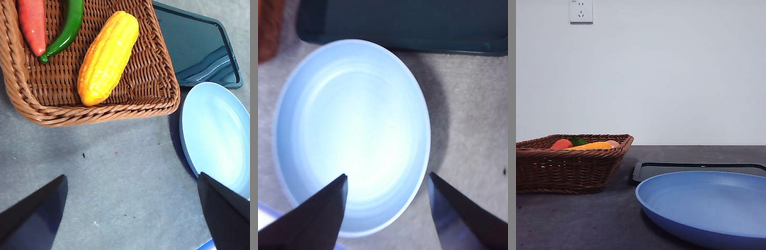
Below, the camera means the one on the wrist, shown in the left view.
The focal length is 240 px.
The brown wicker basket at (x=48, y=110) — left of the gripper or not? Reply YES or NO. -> YES
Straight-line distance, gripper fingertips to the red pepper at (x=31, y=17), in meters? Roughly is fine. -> About 0.21 meters from the red pepper at (x=31, y=17).
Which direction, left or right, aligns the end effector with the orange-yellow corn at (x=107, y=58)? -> The orange-yellow corn at (x=107, y=58)? left.
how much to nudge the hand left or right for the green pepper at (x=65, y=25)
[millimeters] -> It's 79 millimeters to the left.
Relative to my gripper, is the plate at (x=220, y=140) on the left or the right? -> Going by the photo, right.
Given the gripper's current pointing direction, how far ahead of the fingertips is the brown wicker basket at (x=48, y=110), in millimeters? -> 87 millimeters ahead.
